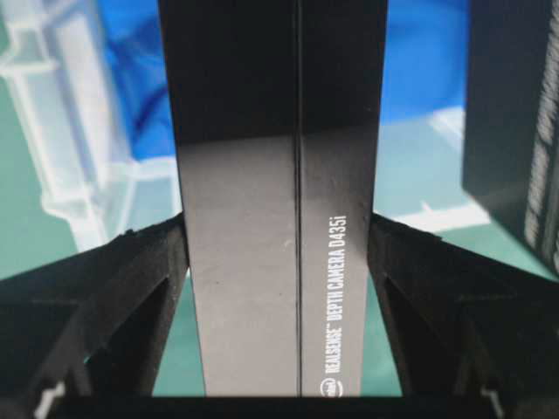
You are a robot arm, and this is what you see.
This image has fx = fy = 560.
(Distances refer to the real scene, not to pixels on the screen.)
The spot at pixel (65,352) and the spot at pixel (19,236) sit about 42 centimeters from each other.
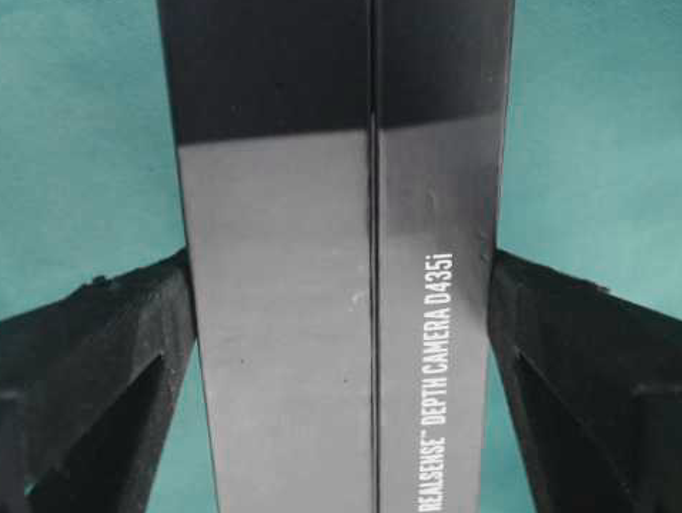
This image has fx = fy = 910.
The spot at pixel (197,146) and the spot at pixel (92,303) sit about 3 centimeters from each other.
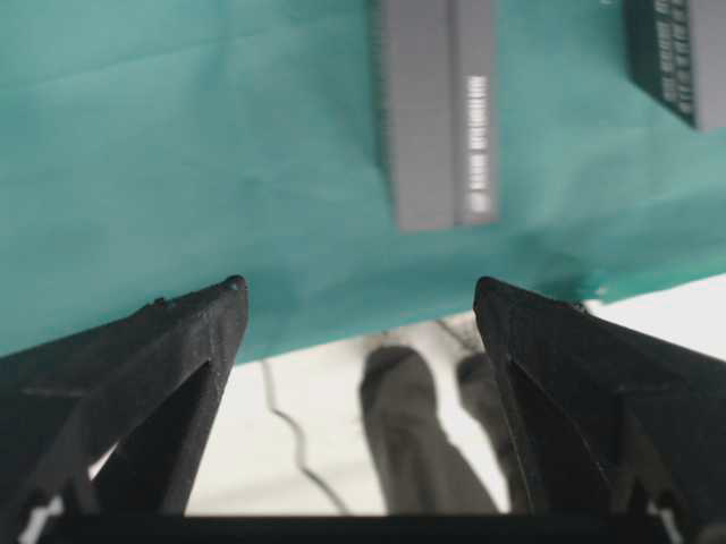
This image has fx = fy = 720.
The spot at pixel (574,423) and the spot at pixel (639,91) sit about 42 centimeters from each other.
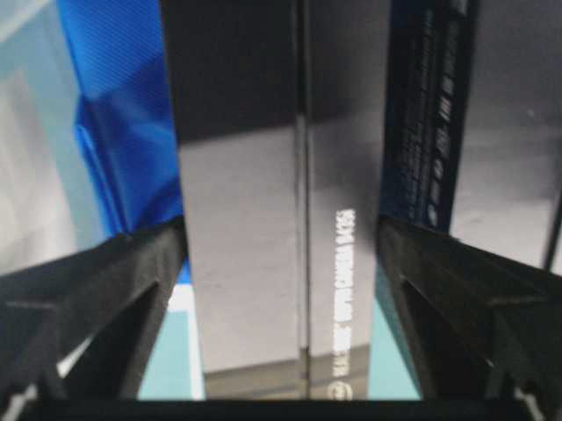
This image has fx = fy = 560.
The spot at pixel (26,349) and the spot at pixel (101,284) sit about 2 centimeters from each other.
